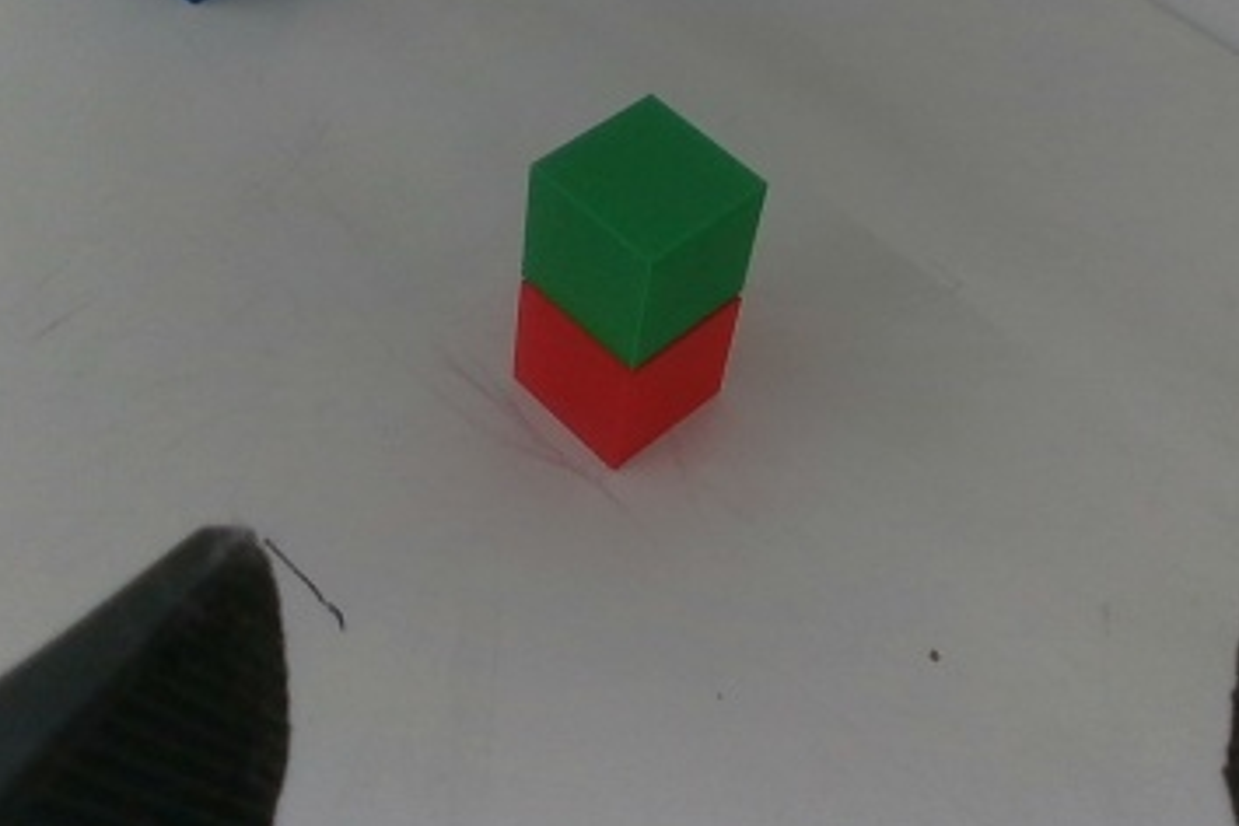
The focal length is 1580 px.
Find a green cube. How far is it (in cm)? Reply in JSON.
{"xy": [642, 194], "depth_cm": 45.2}
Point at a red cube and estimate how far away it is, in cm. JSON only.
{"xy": [621, 404], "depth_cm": 48.7}
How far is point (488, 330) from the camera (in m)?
0.541
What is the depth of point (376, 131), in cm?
59.7
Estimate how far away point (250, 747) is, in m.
0.109
